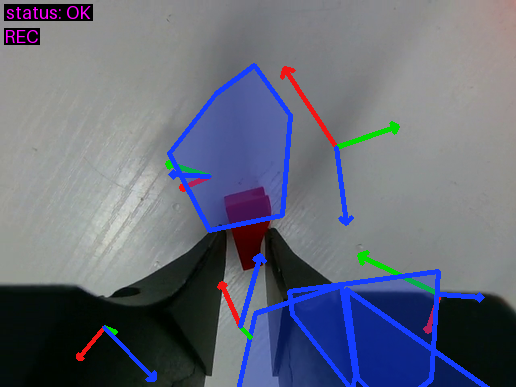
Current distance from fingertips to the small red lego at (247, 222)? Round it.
1 cm

